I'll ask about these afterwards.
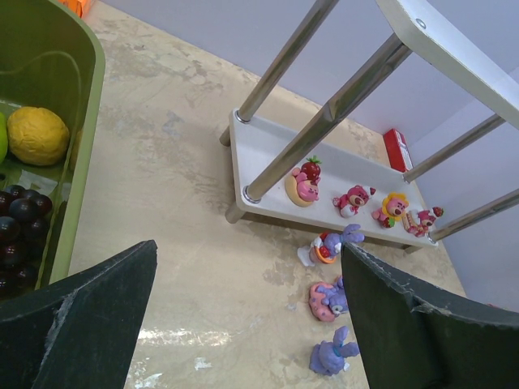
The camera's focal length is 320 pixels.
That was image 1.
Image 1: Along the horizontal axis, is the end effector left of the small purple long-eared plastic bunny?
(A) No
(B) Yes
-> (B) Yes
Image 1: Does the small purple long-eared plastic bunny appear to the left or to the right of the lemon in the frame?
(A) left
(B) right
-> (B) right
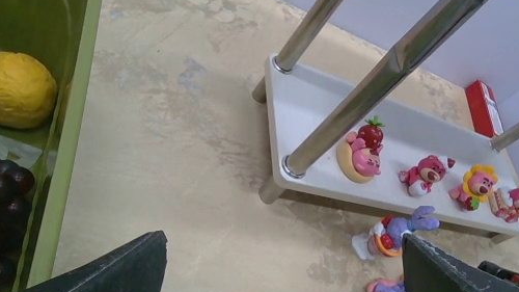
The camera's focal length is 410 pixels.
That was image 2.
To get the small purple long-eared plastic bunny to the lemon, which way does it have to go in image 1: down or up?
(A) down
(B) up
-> (B) up
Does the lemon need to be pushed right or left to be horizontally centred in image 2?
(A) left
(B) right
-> (B) right
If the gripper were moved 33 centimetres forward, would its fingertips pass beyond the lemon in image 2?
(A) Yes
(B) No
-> (A) Yes
